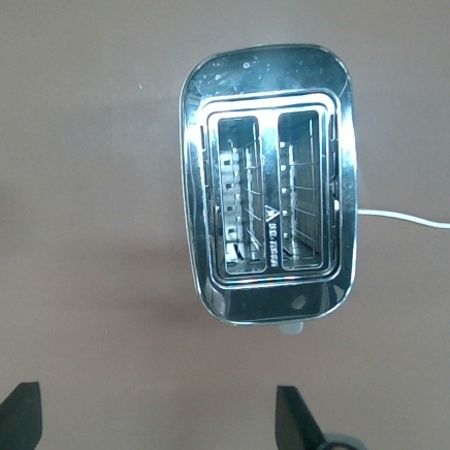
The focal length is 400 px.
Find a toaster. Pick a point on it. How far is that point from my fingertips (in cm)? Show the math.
Where the fingertips would meet: at (162, 394), depth ≈ 16.4 cm
Toaster: at (268, 186), depth ≈ 37.2 cm
Ahead = object depth - fingertip depth = 37.2 - 16.4 = 20.8 cm
Right of the fingertips ≈ 8.6 cm
Down from the fingertips ≈ -11.8 cm
Total distance = sqrt(ahead^2 + right^2 + down^2) = sqrt(20.8^2 + 8.6^2 + (-11.8)^2) = 25.4 cm
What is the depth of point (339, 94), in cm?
33.9
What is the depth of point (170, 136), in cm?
52.7
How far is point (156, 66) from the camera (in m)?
0.51
